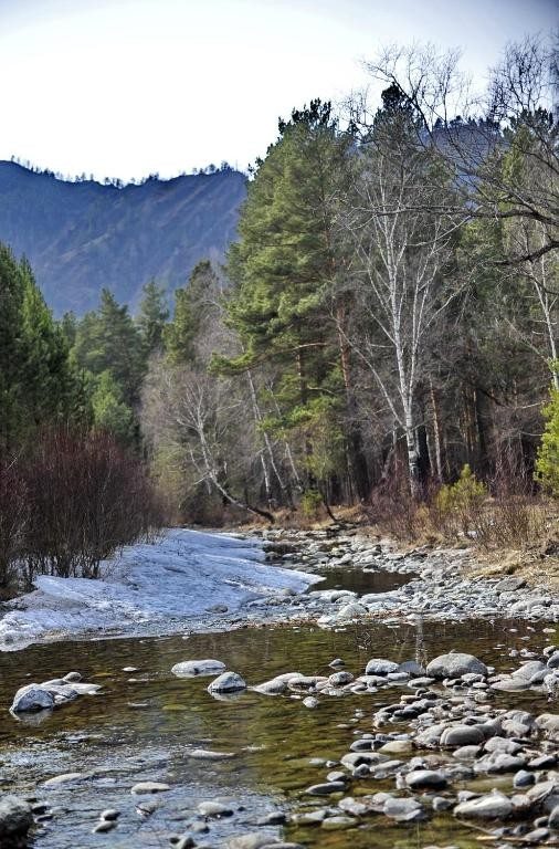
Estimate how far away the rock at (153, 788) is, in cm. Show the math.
Edges: (131, 789), (170, 787)
Physical size ≈ 20.1 cm
Size in pixels = √((170 − 131)² + (789 − 787)²) = 39 px
Focal length ≈ 870 px
Depth = focal length × physical size / size in pixels = 870 × 20.1 / 39 = 448.4 cm
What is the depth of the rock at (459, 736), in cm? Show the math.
Edges: (439, 740), (483, 733)
Physical size ≈ 25.1 cm
Size in pixels = √((483 − 439)² + (740 − 733)²) = 45 px
Depth = focal length × physical size / size in pixels = 870 × 25.1 / 45 = 485.3 cm
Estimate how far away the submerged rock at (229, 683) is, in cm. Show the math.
Edges: (207, 689), (245, 680)
Physical size ≈ 30.1 cm
Size in pixels = √((245 − 207)² + (689 − 680)²) = 39 px
Depth = focal length × physical size / size in pixels = 870 × 30.1 / 39 = 671.5 cm
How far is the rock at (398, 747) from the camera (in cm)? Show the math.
Edges: (379, 748), (413, 747)
Physical size ≈ 19.0 cm
Size in pixels = √((413 − 379)² + (748 − 747)²) = 34 px
Depth = focal length × physical size / size in pixels = 870 × 19.0 / 34 = 486.2 cm
